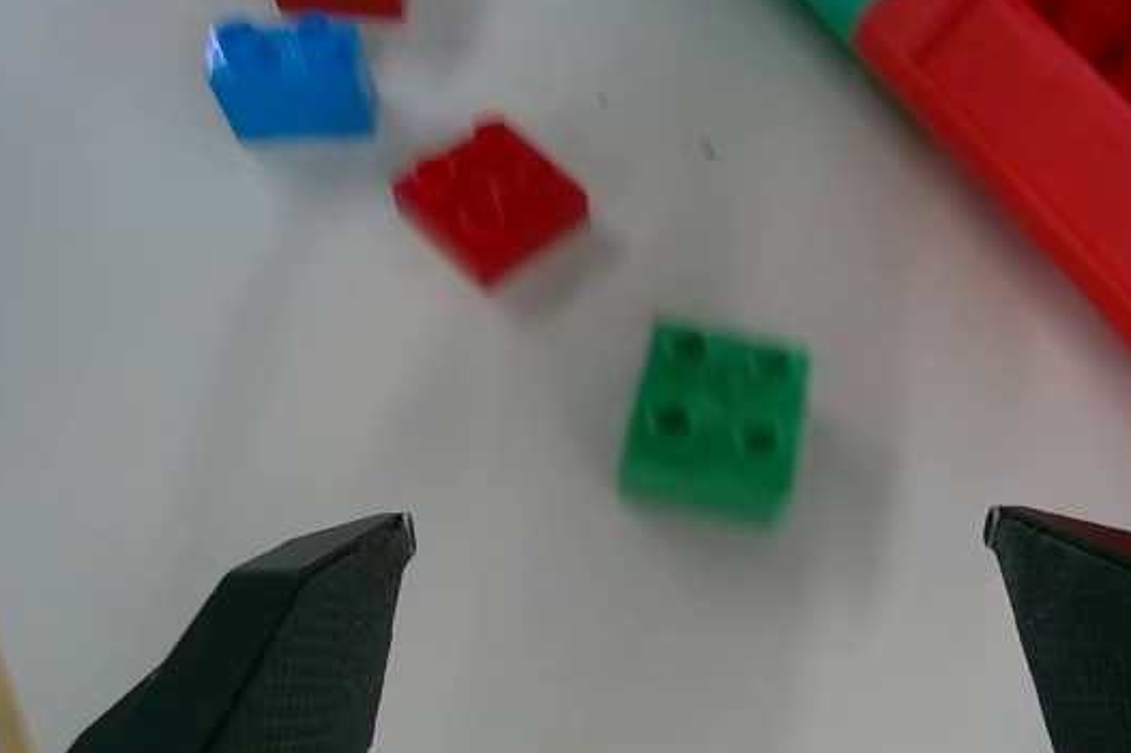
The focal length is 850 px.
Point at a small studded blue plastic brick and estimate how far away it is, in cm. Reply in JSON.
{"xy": [292, 82], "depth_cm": 18.4}
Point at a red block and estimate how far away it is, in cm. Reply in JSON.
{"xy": [492, 200], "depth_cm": 18.5}
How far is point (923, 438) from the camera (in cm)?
18.6
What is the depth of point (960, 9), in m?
0.177
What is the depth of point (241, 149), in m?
0.201
